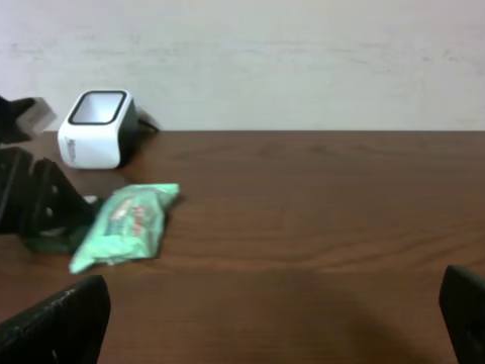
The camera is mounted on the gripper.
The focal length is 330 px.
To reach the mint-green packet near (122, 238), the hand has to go left.
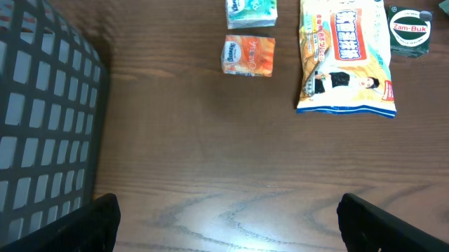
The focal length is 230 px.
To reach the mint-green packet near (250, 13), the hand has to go right.
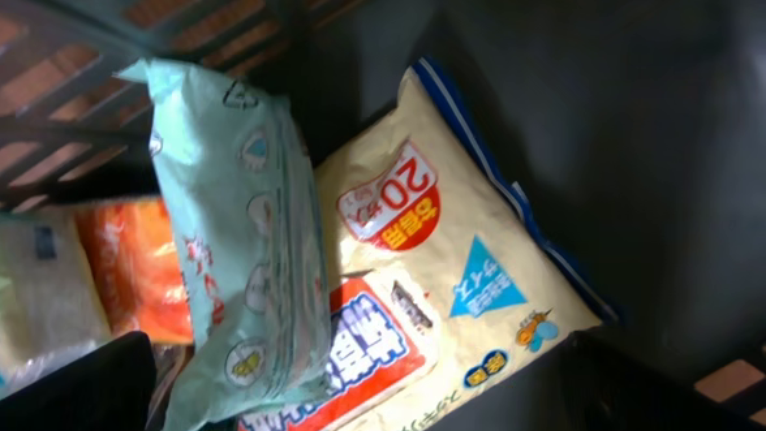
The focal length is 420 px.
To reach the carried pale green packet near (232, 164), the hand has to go left.
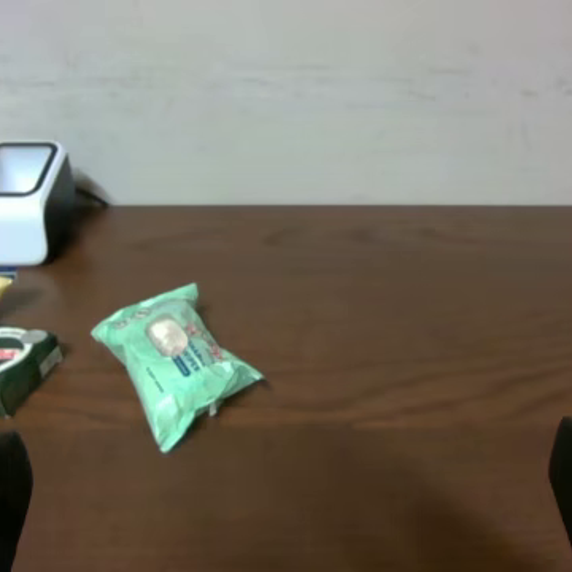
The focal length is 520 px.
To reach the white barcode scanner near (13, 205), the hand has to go left.
